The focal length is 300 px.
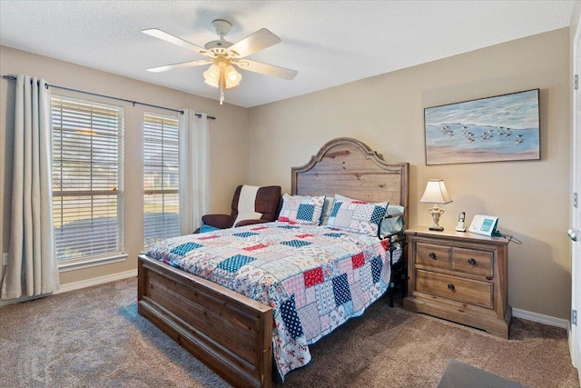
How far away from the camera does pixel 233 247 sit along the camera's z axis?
2332 millimetres

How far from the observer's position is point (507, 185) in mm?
2701

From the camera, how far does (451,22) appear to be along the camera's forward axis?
2369 mm

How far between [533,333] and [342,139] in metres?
2.63

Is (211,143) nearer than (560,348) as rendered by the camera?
No

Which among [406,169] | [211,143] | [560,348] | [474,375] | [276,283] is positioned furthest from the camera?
[211,143]

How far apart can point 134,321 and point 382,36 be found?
3266 mm

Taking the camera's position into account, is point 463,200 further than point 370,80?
No

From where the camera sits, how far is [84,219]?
3.38 m

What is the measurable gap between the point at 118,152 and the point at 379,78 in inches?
129

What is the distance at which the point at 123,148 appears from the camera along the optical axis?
3633 mm

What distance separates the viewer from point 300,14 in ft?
7.42

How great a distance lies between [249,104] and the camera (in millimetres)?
4871

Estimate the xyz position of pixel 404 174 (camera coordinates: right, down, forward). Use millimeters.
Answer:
(1260, -221, 3273)

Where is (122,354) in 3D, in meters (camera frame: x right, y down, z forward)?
(-1.16, 1.11, 2.04)

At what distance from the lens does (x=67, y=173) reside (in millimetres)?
3234

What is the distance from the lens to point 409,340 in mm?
2266

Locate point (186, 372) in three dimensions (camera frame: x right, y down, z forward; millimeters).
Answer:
(-654, 1120, 1863)

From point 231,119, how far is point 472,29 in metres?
3.46

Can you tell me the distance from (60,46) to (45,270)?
2190 millimetres

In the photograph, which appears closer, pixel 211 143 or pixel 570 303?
pixel 570 303

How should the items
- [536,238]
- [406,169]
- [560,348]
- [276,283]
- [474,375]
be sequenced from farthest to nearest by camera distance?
[406,169] > [536,238] > [560,348] > [276,283] > [474,375]

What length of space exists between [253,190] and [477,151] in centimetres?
293
